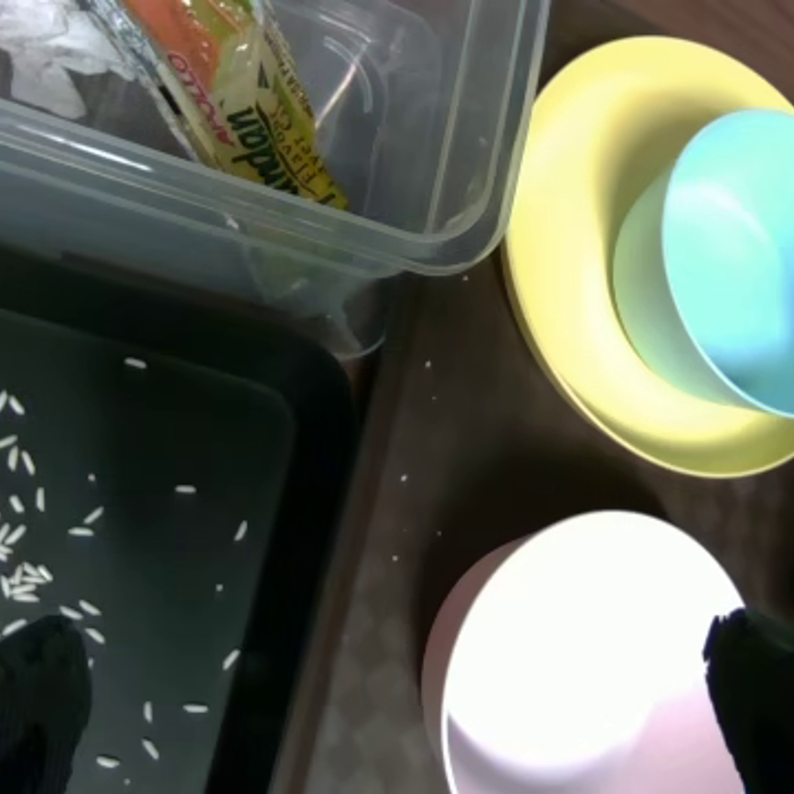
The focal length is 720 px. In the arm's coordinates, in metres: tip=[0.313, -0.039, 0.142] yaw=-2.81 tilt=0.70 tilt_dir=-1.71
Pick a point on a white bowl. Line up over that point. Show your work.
White bowl: pixel (567, 704)
Going straight down, the gripper lands at: (224, 568)
Gap right in the picture ≈ 0.126 m
Gap up in the picture ≈ -0.051 m
Picture right, in the arm's axes = (cos(yaw), sin(yaw)) = (cos(-2.81), sin(-2.81)) = (-0.946, -0.326)
Picture up, in the arm's axes = (-sin(yaw), cos(yaw)) = (0.326, -0.946)
Move = gap right × picture right + gap up × picture up = 0.126 × (-0.946, -0.326) + (-0.051) × (0.326, -0.946) = (-0.136, 0.007) m
Goal = tip + move = (0.313, -0.039) + (-0.136, 0.007) = (0.177, -0.032) m
Distance to move = √((-0.136)² + 0.007²) = 0.136 m
Lined up before moving (within 0.02 m)? 0.136 ≥ 0.02, so no
